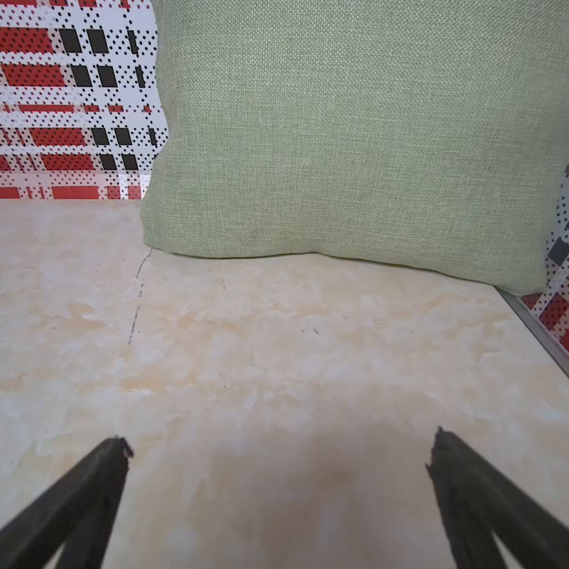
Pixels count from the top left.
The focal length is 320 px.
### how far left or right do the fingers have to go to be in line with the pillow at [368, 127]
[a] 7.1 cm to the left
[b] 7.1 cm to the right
b

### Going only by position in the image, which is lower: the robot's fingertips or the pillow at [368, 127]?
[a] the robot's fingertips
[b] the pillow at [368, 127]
a

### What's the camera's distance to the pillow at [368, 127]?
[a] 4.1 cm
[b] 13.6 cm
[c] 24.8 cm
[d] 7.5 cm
c

